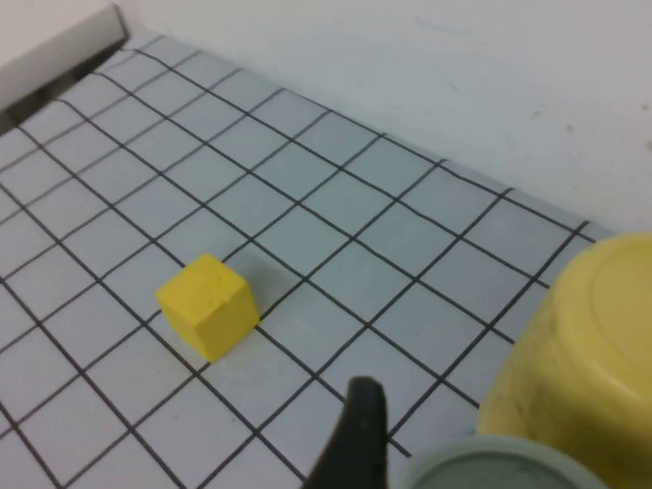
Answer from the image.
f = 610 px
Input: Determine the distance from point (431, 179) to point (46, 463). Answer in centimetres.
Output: Straight line: 26.7 cm.
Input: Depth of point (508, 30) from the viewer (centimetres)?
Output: Its depth is about 29.8 cm.
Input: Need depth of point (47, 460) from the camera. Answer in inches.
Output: The depth is 11.8 in.
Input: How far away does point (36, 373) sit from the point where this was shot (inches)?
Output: The camera is 13.0 in from point (36, 373).
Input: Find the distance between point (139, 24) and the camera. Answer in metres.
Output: I'd say 0.551 m.
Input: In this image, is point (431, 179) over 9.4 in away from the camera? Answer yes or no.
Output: Yes.
